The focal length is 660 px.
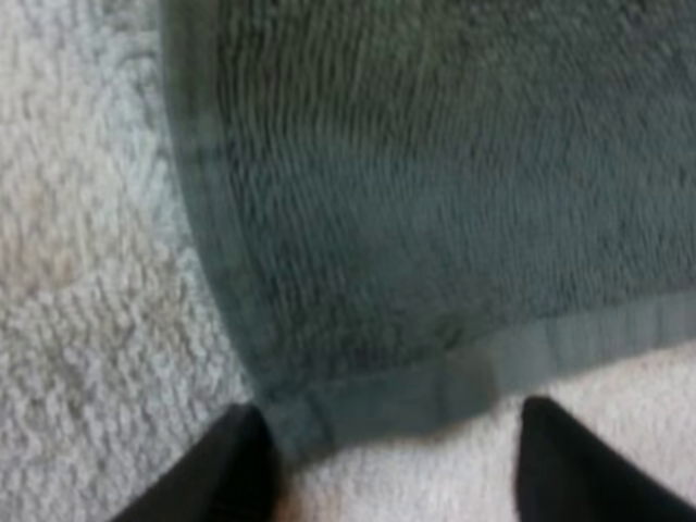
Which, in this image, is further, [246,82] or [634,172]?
[634,172]

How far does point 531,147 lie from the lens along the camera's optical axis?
0.129 meters

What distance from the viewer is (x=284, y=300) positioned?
0.106m

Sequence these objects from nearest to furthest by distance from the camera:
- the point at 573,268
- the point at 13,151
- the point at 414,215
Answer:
the point at 13,151, the point at 414,215, the point at 573,268

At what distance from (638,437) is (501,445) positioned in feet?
0.138

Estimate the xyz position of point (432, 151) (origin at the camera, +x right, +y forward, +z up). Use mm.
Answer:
(13, 118, 22)

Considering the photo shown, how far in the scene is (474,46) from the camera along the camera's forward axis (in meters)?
0.119

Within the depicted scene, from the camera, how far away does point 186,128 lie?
9.8 cm

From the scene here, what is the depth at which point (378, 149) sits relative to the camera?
0.371ft

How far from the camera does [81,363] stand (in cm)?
9.5

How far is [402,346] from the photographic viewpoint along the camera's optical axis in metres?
0.121

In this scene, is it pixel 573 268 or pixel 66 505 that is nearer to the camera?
pixel 66 505

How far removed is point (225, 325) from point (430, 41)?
59mm

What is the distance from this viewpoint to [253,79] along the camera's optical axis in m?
0.102

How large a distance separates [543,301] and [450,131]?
0.042 m

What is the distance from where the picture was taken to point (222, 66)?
99 mm

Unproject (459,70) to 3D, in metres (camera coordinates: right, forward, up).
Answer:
(0.017, 0.119, 0.036)

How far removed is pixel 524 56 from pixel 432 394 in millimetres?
65

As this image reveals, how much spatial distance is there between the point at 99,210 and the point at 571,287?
94 millimetres

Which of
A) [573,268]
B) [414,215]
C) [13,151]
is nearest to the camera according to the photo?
[13,151]

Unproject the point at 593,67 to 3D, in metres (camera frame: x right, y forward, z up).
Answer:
(0.046, 0.131, 0.040)

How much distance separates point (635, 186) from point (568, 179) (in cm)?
1.9
